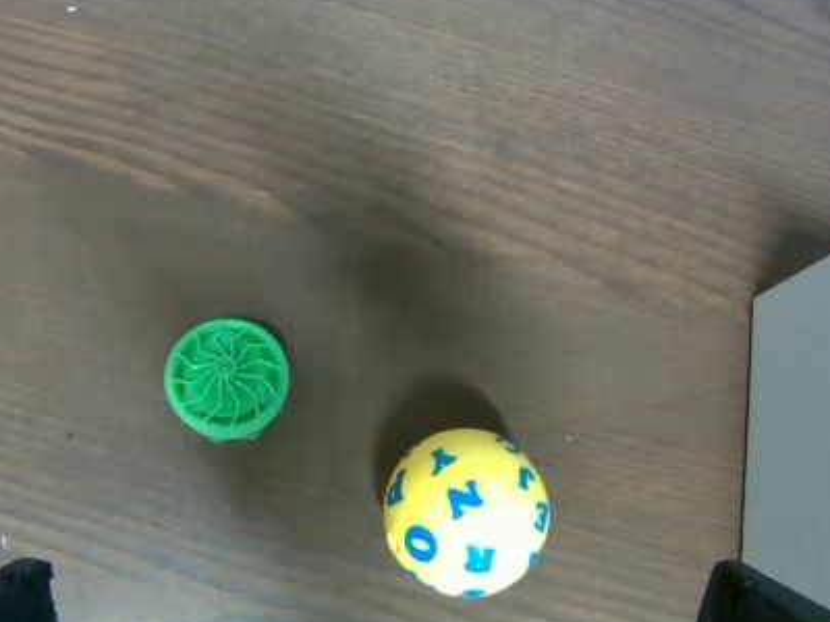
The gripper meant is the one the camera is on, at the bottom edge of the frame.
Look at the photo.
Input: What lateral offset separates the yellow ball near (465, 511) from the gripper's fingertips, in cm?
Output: 3.5 cm right.
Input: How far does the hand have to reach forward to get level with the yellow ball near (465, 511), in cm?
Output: 12.4 cm.
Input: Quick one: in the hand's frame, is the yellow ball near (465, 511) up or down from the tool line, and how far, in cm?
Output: 8.4 cm down.
